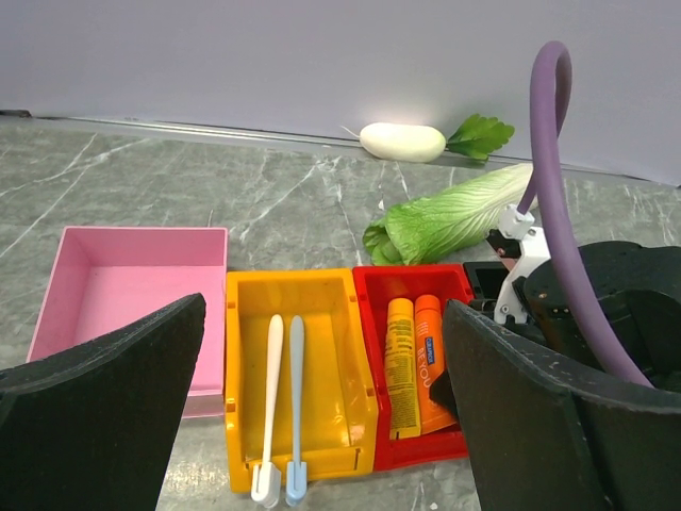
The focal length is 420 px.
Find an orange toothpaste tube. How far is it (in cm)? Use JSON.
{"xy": [436, 417], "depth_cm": 37.5}
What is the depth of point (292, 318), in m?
0.446
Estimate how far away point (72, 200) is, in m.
0.491
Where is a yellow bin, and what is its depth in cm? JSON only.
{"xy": [338, 414], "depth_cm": 40.5}
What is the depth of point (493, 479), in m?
0.099
